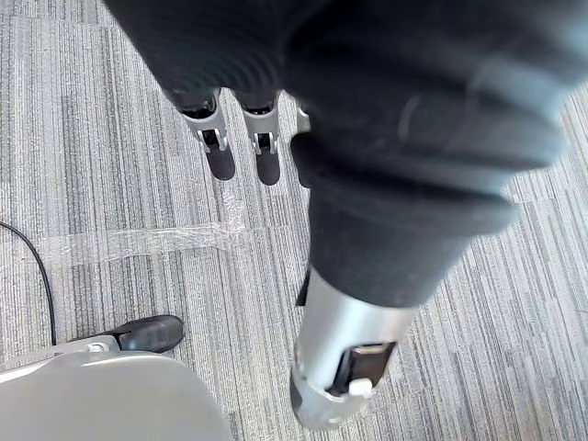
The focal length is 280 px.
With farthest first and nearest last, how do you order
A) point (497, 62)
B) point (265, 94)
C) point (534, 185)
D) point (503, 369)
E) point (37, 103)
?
point (534, 185)
point (503, 369)
point (37, 103)
point (265, 94)
point (497, 62)

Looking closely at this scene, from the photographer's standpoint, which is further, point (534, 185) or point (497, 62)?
point (534, 185)

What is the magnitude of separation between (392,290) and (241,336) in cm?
53.6

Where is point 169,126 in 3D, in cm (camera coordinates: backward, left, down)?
(-59.6, 28.3, -21.9)

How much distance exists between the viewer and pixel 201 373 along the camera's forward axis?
529 mm

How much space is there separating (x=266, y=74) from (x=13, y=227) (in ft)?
2.036

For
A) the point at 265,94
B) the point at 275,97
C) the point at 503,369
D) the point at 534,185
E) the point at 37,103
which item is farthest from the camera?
the point at 534,185

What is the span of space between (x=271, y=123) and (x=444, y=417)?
34.72 inches

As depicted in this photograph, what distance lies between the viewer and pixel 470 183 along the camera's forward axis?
72mm

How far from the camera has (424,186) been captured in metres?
0.072

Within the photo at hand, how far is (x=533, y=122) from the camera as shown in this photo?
0.204 ft

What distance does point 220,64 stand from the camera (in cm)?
7.1

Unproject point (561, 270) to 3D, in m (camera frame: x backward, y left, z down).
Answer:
(-1.110, -1.023, 0.163)

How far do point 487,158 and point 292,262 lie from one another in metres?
0.590

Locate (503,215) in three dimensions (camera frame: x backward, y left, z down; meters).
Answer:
(-0.080, -0.057, -0.004)

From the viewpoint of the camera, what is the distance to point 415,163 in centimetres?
6.9

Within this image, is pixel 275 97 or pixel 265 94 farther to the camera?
pixel 275 97

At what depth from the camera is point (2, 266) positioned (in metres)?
0.452

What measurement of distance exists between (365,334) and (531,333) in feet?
3.822

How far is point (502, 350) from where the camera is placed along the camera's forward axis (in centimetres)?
86.9

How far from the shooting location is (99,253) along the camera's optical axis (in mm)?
506

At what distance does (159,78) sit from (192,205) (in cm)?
53.5
